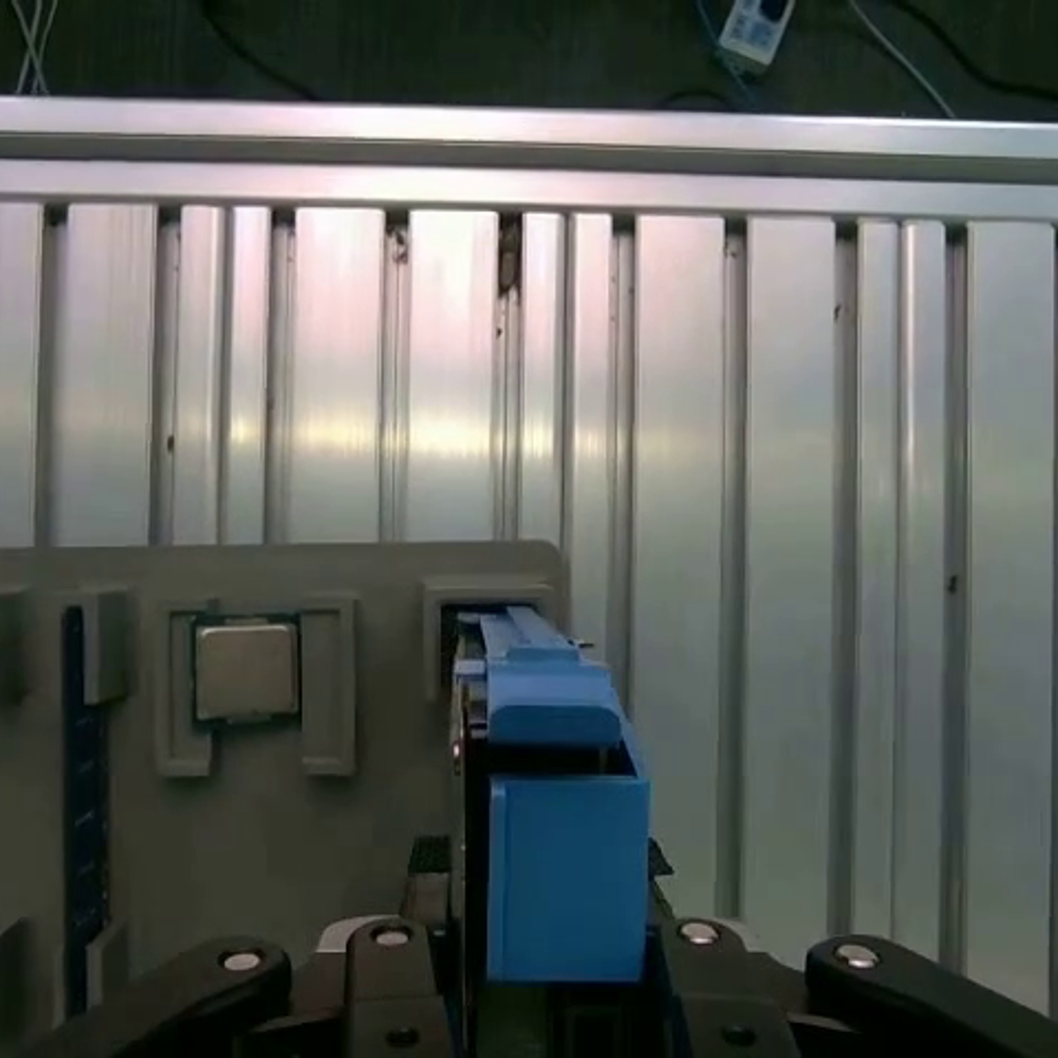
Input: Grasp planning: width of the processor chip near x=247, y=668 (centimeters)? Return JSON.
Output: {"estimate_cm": 3.2}
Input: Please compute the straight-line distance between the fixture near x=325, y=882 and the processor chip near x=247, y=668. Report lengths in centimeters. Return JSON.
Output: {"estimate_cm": 7.7}
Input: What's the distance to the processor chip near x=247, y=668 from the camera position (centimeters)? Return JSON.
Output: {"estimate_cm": 28.6}
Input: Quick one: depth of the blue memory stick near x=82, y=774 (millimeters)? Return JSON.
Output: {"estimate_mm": 279}
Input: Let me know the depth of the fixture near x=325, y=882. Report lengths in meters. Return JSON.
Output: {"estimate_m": 0.293}
